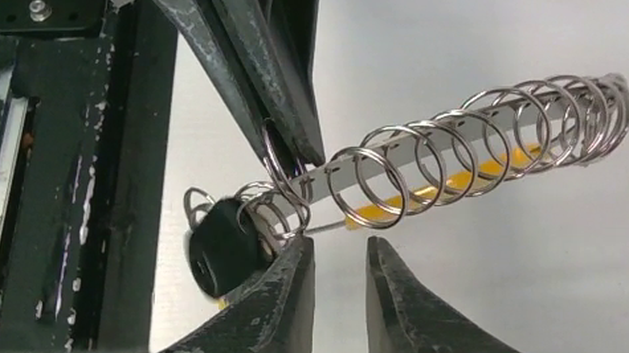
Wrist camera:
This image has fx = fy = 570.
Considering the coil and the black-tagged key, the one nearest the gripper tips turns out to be the black-tagged key.
